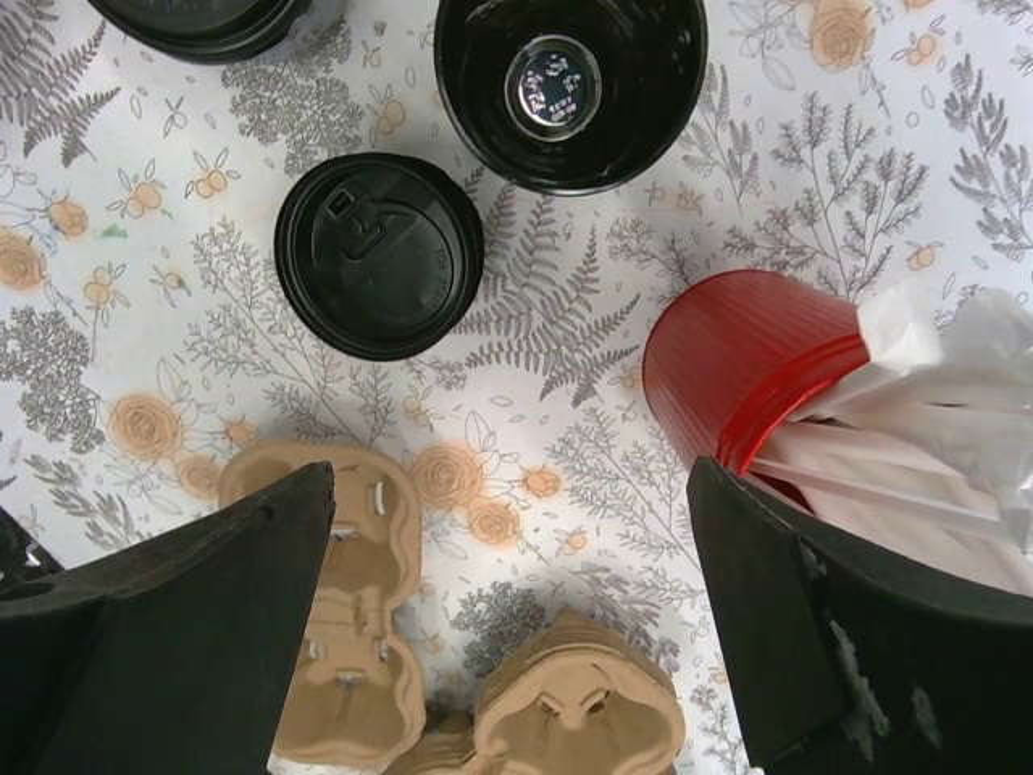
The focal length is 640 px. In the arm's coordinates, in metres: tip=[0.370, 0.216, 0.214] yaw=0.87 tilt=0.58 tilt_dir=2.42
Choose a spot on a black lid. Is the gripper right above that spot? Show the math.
Black lid: pixel (378, 233)
Going straight down, the gripper lands at: (510, 322)
Gap right in the image ≈ -0.060 m
Gap up in the image ≈ 0.048 m
Image right, in the arm's axes = (cos(yaw), sin(yaw)) = (cos(0.87), sin(0.87)) = (0.645, 0.764)
Image up, in the arm's axes = (-sin(yaw), cos(yaw)) = (-0.764, 0.645)
Move = gap right · image right + gap up · image up = -0.060 · (0.645, 0.764) + 0.048 · (-0.764, 0.645) = (-0.075, -0.015) m
Target = tip + move = (0.370, 0.216) + (-0.075, -0.015) = (0.295, 0.201) m
Length of the move = √((-0.075)² + (-0.015)²) = 0.076 m
Lined up (within 0.02 m)? 0.076 ≥ 0.02, so no
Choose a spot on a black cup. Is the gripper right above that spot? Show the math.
Black cup: pixel (568, 96)
Going straight down, the gripper lands at: (510, 322)
Gap right in the image ≈ 0.027 m
Gap up in the image ≈ 0.109 m
Image right, in the arm's axes = (cos(yaw), sin(yaw)) = (cos(0.87), sin(0.87)) = (0.645, 0.764)
Image up, in the arm's axes = (-sin(yaw), cos(yaw)) = (-0.764, 0.645)
Move = gap right · image right + gap up · image up = 0.027 · (0.645, 0.764) + 0.109 · (-0.764, 0.645) = (-0.066, 0.091) m
Target = tip + move = (0.370, 0.216) + (-0.066, 0.091) = (0.304, 0.307) m
Length of the move = √((-0.066)² + 0.091²) = 0.112 m
Lined up (within 0.02 m)? 0.112 ≥ 0.02, so no
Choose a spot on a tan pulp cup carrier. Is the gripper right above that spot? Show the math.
Tan pulp cup carrier: pixel (575, 703)
Going straight down, the gripper lands at: (510, 322)
Gap right in the image ≈ 0.041 m
Gap up in the image ≈ -0.240 m
Image right, in the arm's axes = (cos(yaw), sin(yaw)) = (cos(0.87), sin(0.87)) = (0.645, 0.764)
Image up, in the arm's axes = (-sin(yaw), cos(yaw)) = (-0.764, 0.645)
Move = gap right · image right + gap up · image up = 0.041 · (0.645, 0.764) + (-0.240) · (-0.764, 0.645) = (0.210, -0.123) m
Target = tip + move = (0.370, 0.216) + (0.210, -0.123) = (0.580, 0.093) m
Length of the move = √(0.210² + (-0.123)²) = 0.243 m
Lined up (within 0.02 m)? 0.243 ≥ 0.02, so no
